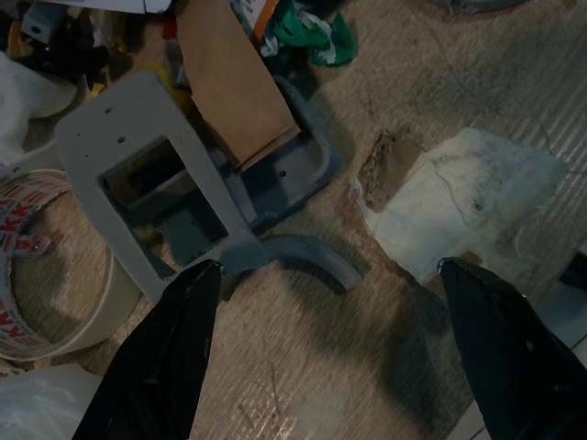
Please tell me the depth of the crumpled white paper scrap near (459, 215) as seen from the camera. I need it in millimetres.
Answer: 140 mm
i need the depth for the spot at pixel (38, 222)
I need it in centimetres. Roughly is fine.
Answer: 19 cm
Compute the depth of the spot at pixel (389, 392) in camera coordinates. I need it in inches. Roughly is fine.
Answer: 6 in
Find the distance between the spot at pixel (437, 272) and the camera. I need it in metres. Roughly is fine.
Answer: 0.11 m
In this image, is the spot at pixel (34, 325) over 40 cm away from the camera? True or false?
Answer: false
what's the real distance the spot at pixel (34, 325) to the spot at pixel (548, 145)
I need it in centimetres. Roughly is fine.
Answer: 25 cm
